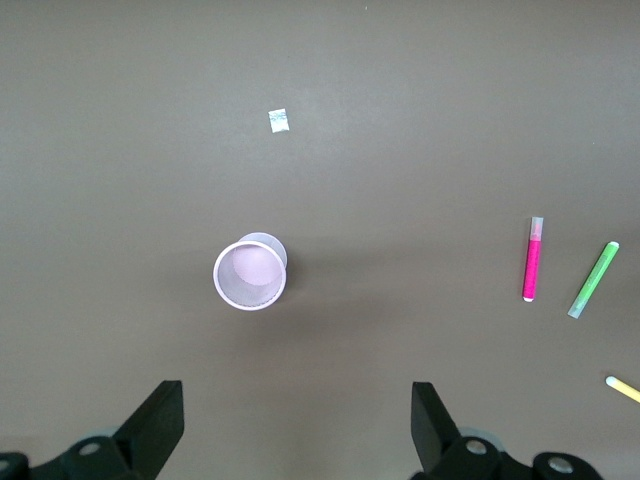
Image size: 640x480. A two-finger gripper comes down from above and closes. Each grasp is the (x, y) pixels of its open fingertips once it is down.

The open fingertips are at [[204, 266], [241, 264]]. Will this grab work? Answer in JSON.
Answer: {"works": true}

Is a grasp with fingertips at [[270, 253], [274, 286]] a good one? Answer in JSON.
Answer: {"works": false, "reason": "too_narrow"}

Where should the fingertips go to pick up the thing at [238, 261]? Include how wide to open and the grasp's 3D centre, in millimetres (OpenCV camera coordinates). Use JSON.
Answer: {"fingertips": [[267, 275], [296, 282]], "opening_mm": 39, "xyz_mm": [-54, 46, 512]}

